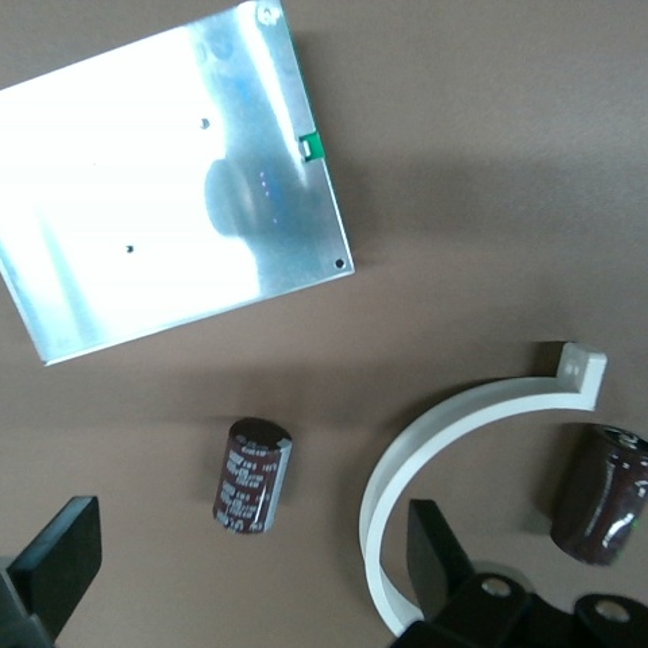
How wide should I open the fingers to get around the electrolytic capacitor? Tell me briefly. Roughly 1.1 inches.
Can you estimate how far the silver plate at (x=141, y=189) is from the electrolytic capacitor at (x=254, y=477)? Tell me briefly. roughly 5.2 inches
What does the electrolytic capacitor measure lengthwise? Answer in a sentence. That's around 2.1 inches.
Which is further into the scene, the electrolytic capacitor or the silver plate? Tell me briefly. The electrolytic capacitor, by depth.
